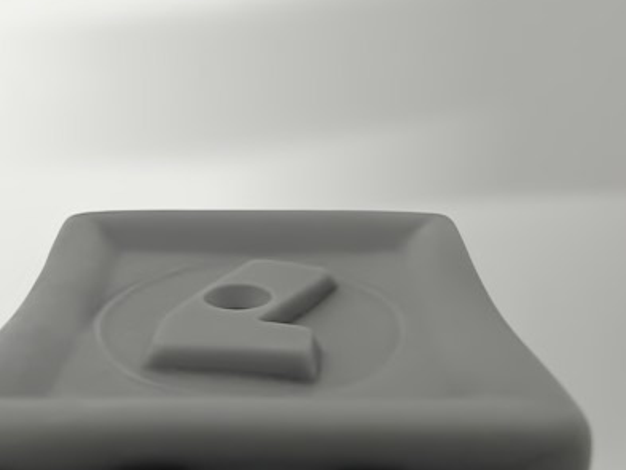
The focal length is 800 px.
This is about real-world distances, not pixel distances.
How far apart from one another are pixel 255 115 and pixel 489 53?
7.2cm

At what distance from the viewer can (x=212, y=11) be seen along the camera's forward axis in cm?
23.1

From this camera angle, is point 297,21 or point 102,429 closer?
point 102,429

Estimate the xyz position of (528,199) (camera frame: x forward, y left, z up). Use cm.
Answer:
(25.5, -6.7, 1.1)

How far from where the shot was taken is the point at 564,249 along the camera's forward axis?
0.859ft

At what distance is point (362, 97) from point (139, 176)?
0.238 ft

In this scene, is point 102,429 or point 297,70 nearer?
point 102,429

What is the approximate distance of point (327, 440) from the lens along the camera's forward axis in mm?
71

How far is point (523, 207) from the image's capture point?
0.841 ft

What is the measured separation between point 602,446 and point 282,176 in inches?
5.75

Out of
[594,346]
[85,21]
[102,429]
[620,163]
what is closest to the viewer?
[102,429]

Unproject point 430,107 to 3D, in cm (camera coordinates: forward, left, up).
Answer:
(24.4, -3.5, 3.8)

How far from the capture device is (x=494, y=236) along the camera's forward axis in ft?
0.85

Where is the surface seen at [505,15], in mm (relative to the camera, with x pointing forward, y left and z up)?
(236, -56, 64)

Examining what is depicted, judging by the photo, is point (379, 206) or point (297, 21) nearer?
point (297, 21)

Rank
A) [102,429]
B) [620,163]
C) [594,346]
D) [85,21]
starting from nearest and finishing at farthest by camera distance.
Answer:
[102,429] < [85,21] < [620,163] < [594,346]

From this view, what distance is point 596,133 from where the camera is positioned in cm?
24.9

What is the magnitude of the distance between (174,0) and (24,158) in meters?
0.07

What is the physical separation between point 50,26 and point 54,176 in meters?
0.05

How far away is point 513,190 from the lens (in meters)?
0.25

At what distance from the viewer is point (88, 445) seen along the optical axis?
0.226 feet

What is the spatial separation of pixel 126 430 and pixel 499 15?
19.8 cm

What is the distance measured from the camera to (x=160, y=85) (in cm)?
23.7
